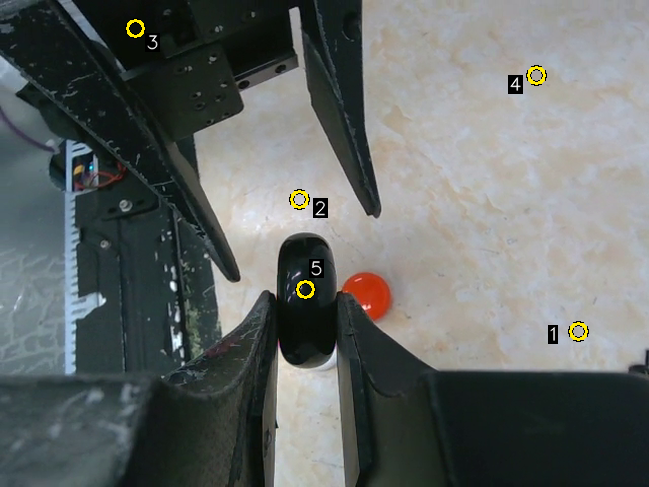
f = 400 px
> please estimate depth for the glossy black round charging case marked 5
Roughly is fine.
0.13 m
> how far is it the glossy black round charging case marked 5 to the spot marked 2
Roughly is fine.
0.33 m
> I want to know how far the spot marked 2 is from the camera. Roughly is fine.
0.45 m
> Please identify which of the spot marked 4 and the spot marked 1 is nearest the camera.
The spot marked 1
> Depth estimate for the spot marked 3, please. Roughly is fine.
0.13 m
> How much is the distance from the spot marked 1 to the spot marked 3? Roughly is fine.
0.41 m
